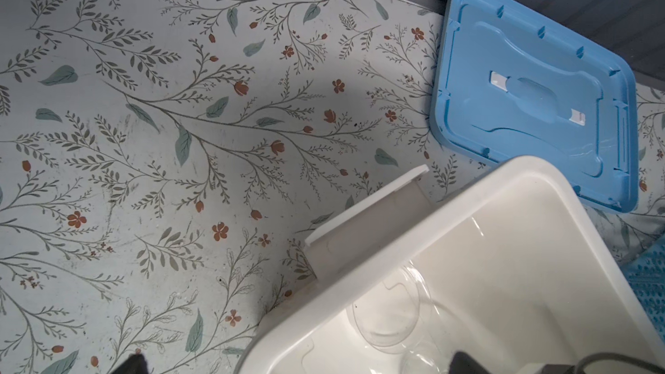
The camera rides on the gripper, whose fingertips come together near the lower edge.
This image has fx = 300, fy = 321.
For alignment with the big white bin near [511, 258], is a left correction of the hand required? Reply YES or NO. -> NO.
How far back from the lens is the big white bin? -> 23.3 cm.
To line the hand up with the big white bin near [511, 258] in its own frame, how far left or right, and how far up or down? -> 16.7 cm right and 5.6 cm down.
